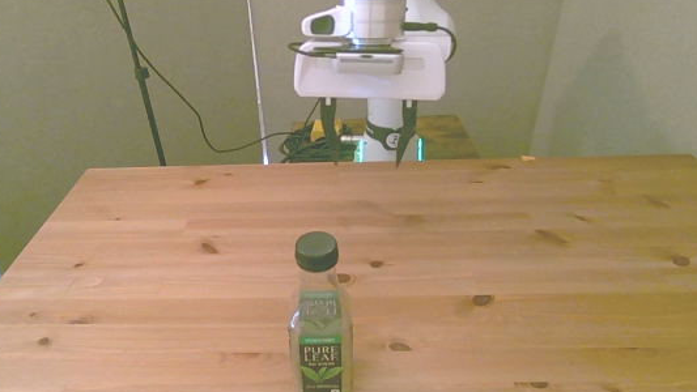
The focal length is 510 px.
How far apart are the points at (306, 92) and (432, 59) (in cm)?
17.0
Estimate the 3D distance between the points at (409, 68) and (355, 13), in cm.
10.1
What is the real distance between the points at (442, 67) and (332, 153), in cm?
18.9
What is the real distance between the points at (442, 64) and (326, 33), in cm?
15.4
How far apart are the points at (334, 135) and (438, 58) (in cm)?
17.3
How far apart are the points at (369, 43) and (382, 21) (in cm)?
3.4
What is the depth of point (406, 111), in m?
0.69
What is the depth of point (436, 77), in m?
0.66
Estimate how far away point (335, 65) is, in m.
0.68
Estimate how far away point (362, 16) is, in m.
0.62
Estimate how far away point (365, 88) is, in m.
0.68
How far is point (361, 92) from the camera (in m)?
0.68
